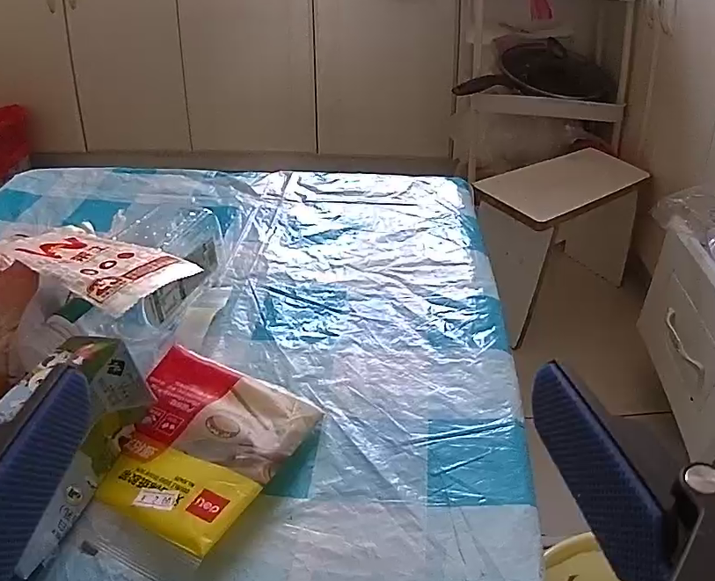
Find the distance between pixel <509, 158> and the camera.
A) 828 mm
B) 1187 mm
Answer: B
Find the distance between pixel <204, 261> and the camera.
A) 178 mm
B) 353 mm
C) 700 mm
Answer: B
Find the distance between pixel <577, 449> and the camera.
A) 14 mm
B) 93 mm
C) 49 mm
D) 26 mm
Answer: B
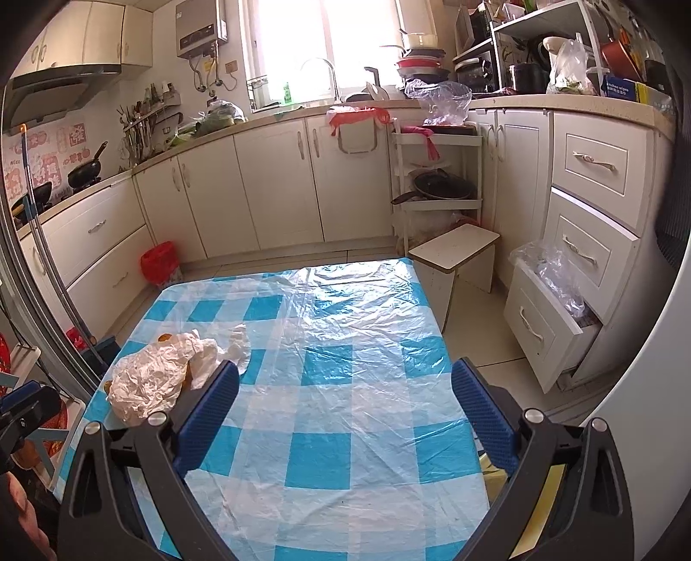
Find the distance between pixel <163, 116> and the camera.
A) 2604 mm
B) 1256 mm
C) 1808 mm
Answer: B
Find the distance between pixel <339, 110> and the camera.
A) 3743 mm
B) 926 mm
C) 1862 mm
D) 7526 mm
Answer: B
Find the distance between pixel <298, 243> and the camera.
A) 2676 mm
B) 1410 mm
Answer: B
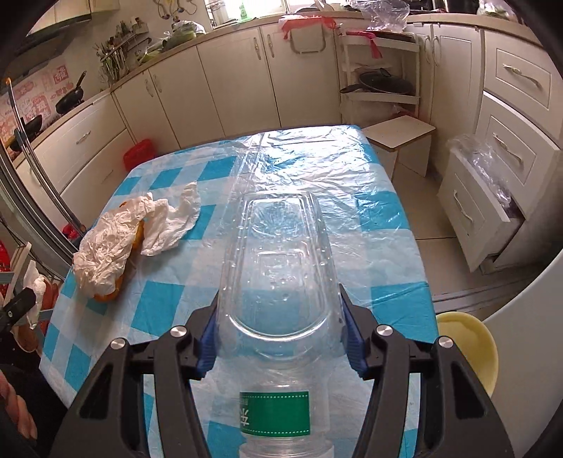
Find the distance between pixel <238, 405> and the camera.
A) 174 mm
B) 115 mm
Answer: B
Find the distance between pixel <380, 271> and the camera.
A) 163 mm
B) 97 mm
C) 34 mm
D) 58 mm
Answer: A
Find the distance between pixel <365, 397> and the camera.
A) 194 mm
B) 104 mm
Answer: B
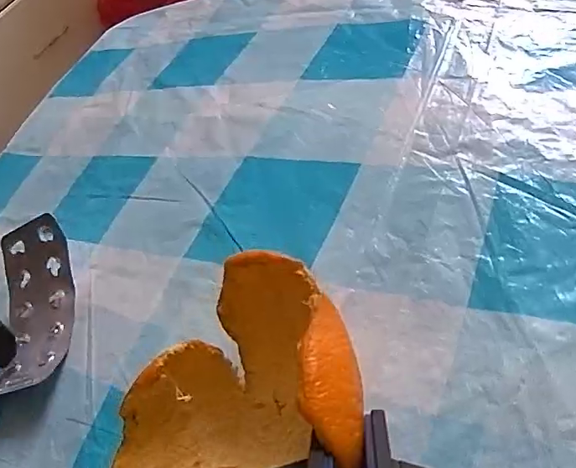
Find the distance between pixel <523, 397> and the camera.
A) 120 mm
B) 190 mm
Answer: A
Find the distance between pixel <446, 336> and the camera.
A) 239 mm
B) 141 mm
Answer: B
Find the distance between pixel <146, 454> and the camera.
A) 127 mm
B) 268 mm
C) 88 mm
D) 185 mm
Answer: A
